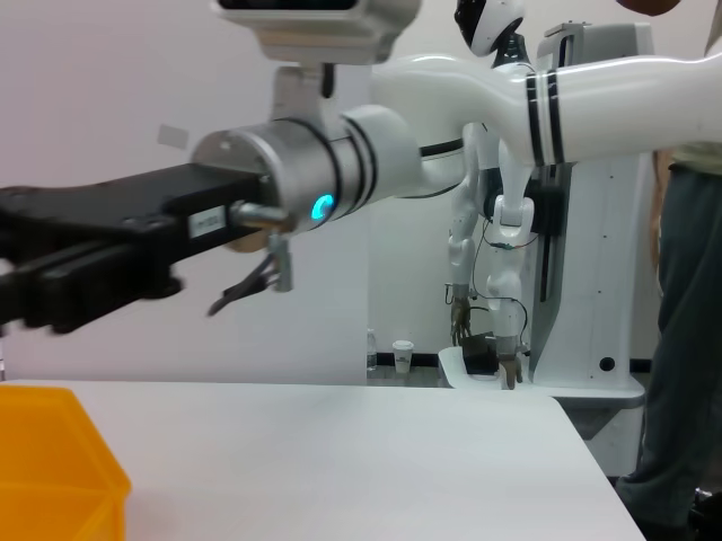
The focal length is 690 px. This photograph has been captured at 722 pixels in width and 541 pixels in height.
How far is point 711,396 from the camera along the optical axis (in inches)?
59.26

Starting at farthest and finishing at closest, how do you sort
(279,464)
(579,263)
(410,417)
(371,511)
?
(579,263), (410,417), (279,464), (371,511)

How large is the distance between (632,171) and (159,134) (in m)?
1.54

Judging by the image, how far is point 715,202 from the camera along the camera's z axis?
1.43 m

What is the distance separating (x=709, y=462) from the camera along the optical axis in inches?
60.86

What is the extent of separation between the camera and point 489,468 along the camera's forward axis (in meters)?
0.56

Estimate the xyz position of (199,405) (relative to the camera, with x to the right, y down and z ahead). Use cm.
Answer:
(-15.1, 13.0, 67.8)

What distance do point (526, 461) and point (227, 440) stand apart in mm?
257

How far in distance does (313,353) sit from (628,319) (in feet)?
4.88

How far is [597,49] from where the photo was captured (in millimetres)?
1682

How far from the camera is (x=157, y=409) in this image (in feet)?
2.19

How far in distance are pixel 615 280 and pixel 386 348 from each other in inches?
42.44

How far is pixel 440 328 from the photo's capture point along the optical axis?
2779 mm

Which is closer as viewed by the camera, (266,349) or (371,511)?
(371,511)

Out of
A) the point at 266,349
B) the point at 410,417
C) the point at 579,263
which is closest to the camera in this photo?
the point at 410,417

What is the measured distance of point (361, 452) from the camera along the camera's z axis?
587 millimetres

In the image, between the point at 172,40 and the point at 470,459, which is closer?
the point at 470,459

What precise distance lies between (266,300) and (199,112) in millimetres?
205

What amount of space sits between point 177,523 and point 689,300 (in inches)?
52.29

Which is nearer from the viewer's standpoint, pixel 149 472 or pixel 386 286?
pixel 149 472

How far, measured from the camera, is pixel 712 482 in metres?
2.01

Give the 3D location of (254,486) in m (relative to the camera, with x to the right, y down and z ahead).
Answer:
(-0.076, 0.165, 0.533)

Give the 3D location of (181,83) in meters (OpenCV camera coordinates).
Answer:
(-0.170, -0.188, 0.685)
